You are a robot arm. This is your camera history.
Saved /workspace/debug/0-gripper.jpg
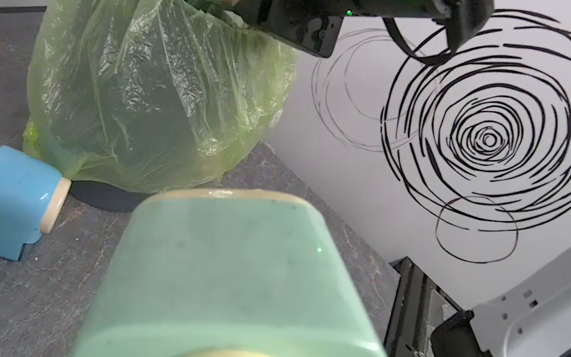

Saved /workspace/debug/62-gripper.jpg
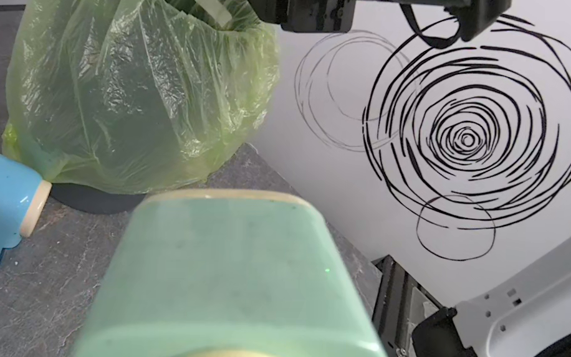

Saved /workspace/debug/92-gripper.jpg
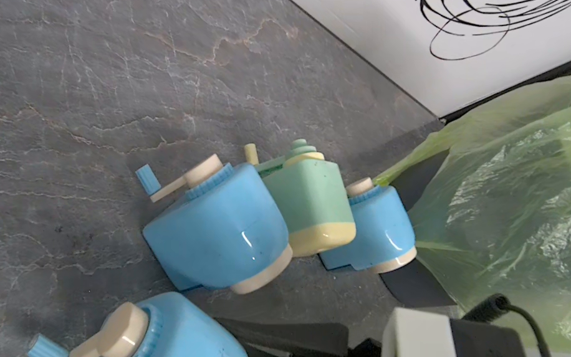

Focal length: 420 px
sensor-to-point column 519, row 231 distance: 0.37 metres
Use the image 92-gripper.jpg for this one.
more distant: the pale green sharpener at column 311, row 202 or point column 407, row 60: point column 407, row 60
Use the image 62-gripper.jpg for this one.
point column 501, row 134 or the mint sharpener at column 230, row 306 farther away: point column 501, row 134
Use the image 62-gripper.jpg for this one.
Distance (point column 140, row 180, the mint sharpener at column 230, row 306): 0.31 metres
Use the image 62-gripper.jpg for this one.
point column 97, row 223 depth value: 0.44 metres
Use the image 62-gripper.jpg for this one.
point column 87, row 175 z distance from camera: 0.34 metres
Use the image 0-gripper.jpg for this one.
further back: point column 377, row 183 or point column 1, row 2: point column 377, row 183
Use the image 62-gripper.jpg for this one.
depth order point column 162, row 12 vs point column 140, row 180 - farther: point column 140, row 180
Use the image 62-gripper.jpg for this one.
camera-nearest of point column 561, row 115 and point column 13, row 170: point column 13, row 170
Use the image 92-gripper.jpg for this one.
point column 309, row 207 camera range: 0.32 metres
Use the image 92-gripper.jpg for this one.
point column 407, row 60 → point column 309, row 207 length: 0.55 metres
